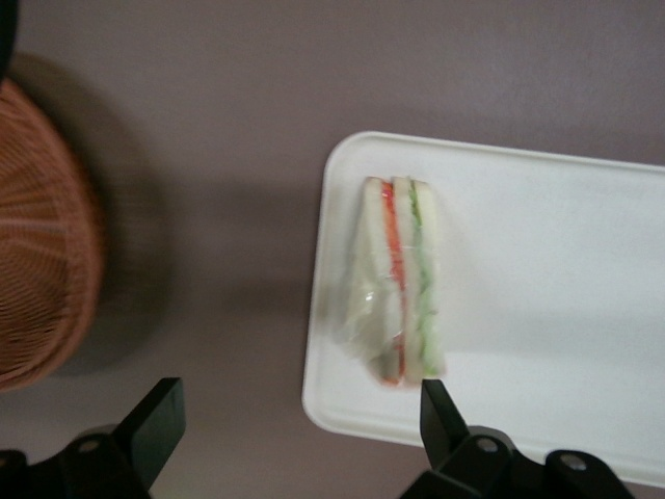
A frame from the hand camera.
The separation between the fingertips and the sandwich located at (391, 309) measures 12.2 centimetres.
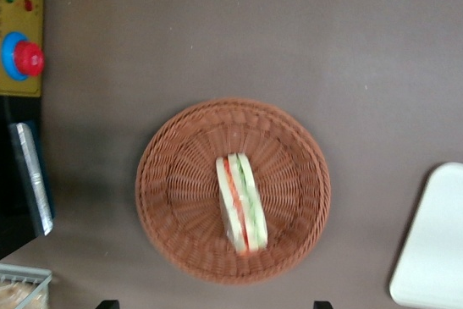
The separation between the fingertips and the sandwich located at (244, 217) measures 29.1 centimetres.
